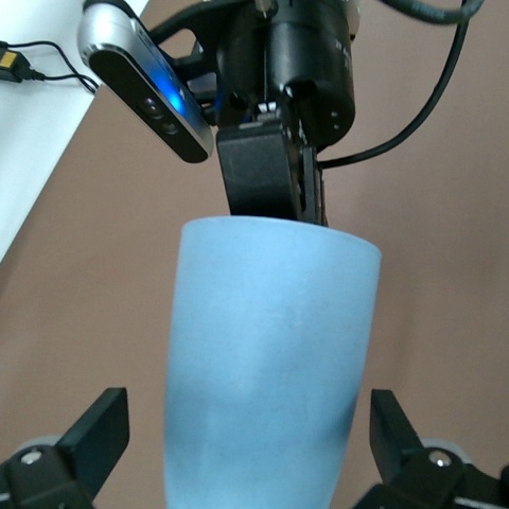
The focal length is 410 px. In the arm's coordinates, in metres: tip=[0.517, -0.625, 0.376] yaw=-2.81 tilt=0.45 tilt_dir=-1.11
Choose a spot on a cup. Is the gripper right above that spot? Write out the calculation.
Cup: at (271, 360)
Going straight down, the gripper lands at: (249, 414)
Offset right in the picture ~ 0.012 m
Offset up in the picture ~ 0.018 m
Picture right, in the arm's axes = (cos(yaw), sin(yaw)) = (cos(-2.81), sin(-2.81)) = (-0.946, -0.326)
Picture up, in the arm's axes = (-sin(yaw), cos(yaw)) = (0.326, -0.946)
Move = offset right * picture right + offset up * picture up = 0.012 * (-0.946, -0.326) + 0.018 * (0.326, -0.946) = (-0.005, -0.021) m
Target = tip + move = (0.517, -0.625) + (-0.005, -0.021) = (0.512, -0.646) m
Distance to move = sqrt((-0.005)**2 + (-0.021)**2) = 0.022 m
Lined up (within 0.02 m)? 0.022 >= 0.02, so no
